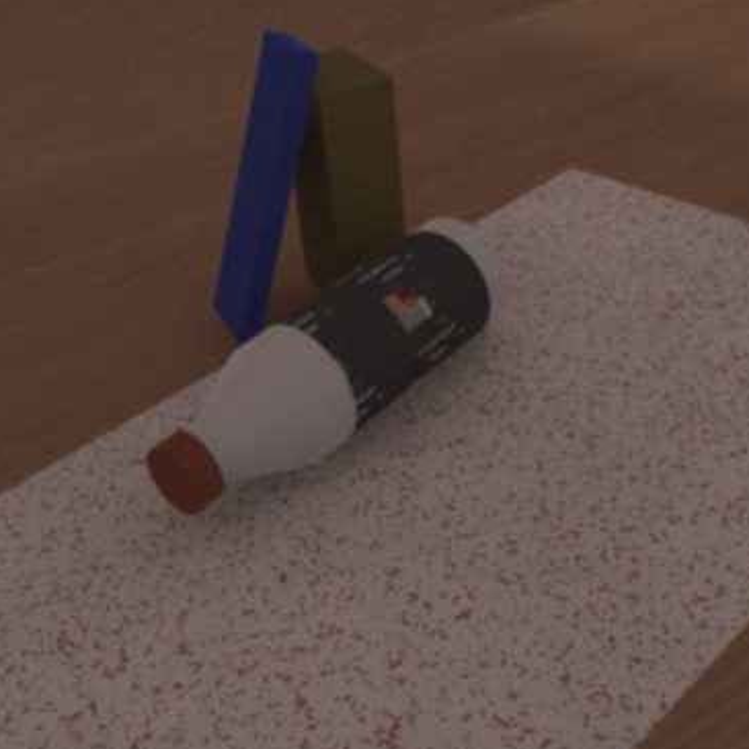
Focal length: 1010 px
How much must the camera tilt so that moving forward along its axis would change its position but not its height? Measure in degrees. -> 36
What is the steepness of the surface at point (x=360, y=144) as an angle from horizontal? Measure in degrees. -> 90
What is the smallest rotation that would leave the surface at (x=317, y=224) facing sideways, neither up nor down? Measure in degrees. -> 0
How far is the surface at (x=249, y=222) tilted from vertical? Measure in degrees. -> 20
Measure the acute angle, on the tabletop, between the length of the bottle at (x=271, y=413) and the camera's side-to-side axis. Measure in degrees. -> 49
